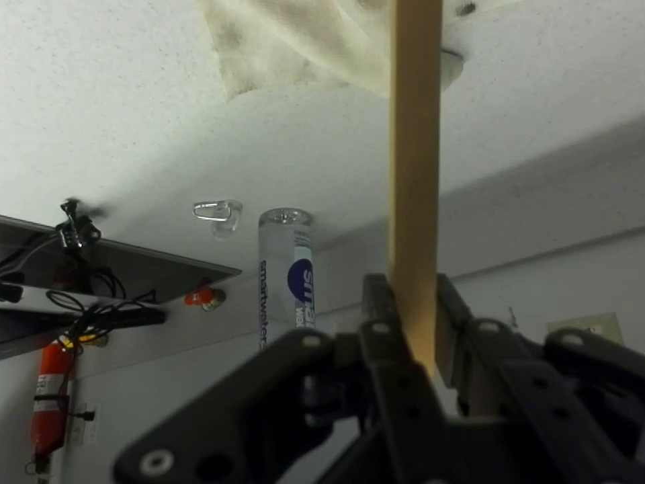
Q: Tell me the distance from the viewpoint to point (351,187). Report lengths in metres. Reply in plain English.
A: Relative to the camera, point (351,187) sits at a depth of 0.642m.
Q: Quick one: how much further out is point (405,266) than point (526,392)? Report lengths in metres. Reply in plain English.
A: The camera's distance to point (405,266) is greater than its distance to point (526,392) by 0.055m.
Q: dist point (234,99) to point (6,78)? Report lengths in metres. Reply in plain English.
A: The real-world distance between point (234,99) and point (6,78) is approximately 0.195m.
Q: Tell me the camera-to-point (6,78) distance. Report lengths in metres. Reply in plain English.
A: Measured from the camera, point (6,78) is 0.422m away.
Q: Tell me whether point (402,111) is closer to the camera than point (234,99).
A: yes
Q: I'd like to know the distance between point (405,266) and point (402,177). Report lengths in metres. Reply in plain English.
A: The distance of point (405,266) from point (402,177) is about 0.027m.
